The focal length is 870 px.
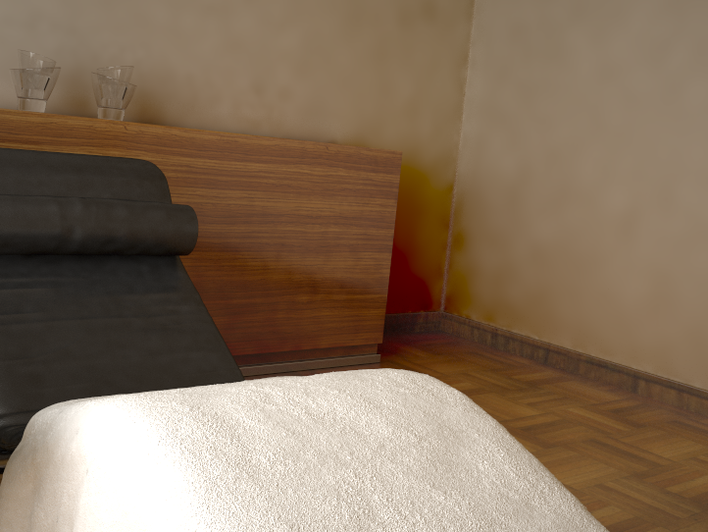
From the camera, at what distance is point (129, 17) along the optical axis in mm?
3208

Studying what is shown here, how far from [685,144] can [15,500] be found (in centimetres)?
290

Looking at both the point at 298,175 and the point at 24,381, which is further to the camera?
the point at 298,175

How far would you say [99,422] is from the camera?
4.04ft

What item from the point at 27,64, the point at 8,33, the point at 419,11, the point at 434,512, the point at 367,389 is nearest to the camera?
the point at 434,512

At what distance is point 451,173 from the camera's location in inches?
174

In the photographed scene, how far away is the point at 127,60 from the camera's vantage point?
3.24 metres

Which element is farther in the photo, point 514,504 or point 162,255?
point 162,255

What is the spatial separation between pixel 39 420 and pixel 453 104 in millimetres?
3262

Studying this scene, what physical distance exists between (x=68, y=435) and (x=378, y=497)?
469 millimetres

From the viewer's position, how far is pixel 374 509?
114cm

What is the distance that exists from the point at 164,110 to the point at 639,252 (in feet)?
6.70

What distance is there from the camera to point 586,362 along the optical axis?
3853 mm

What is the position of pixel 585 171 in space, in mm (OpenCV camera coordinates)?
(1037, -422, 3832)

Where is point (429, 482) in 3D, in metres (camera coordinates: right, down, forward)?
(0.10, 0.29, 1.23)

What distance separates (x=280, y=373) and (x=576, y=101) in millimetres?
1786

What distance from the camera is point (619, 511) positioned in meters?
2.40

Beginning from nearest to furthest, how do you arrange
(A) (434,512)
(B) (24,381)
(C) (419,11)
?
(A) (434,512), (B) (24,381), (C) (419,11)

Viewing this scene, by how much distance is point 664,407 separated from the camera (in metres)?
3.49

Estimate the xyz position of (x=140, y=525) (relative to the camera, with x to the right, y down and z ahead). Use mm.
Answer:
(-256, 309, 1092)

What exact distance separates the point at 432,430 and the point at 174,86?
239cm

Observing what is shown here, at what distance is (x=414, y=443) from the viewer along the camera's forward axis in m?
1.30

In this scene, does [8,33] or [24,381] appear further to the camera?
[8,33]
